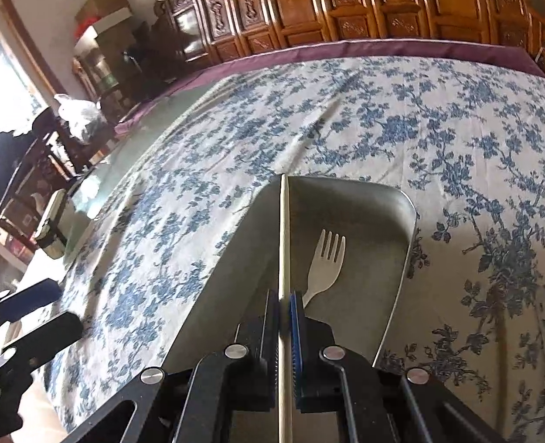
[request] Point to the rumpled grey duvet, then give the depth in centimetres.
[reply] No rumpled grey duvet in view, so I can't say.
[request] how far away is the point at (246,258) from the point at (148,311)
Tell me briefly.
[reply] Measured in 3D, the distance from the point at (148,311) to the point at (246,258) is 13.7 centimetres.
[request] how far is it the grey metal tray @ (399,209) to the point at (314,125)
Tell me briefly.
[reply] As the crow flies, the grey metal tray @ (399,209) to the point at (314,125) is 21.3 centimetres.
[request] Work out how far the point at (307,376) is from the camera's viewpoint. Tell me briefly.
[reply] The point at (307,376) appears at a camera distance of 7.0 centimetres.
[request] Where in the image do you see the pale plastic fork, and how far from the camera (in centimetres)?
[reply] (325,262), 20.6 centimetres
